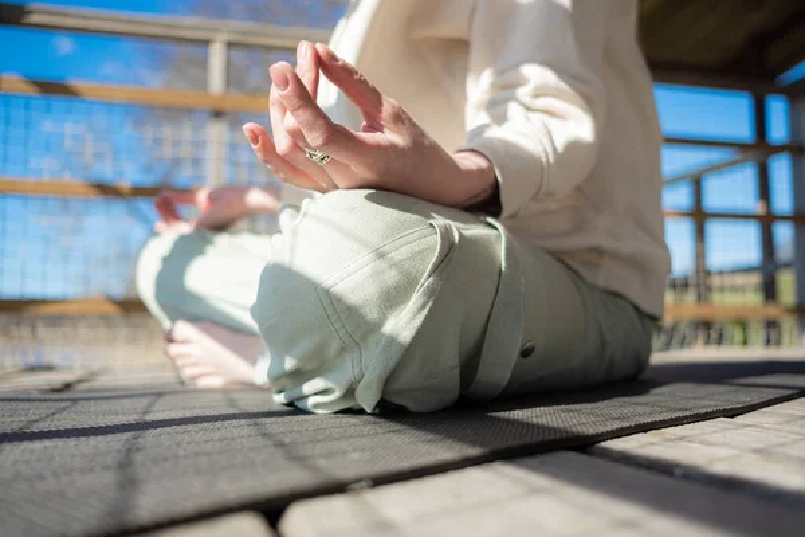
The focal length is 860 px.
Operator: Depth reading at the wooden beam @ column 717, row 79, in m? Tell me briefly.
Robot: Close to 4.14 m.
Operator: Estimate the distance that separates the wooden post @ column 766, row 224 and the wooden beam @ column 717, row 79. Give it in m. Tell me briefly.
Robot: 0.86 m or so.
